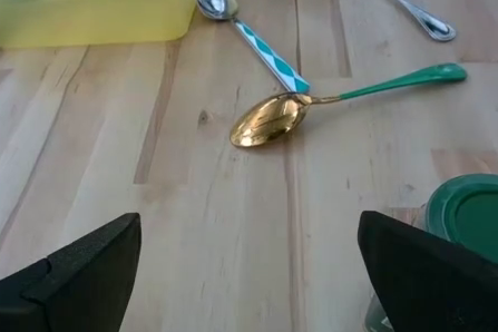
(1) Horizontally speaking, is the green handle at (443, 72) right of the tool tip?
Solution: Yes
(2) Horizontally speaking, is the yellow bin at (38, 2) right of the tool tip?
Solution: No
(3) Horizontally speaking, is the green-lidded spice jar right of the tool tip?
Solution: Yes
(4) Horizontally speaking, is the teal-handled spoon at (273, 117) right of the tool tip?
Solution: Yes
(5) Horizontally speaking, is the plain steel spoon at (436, 27) right of the tool tip?
Solution: Yes
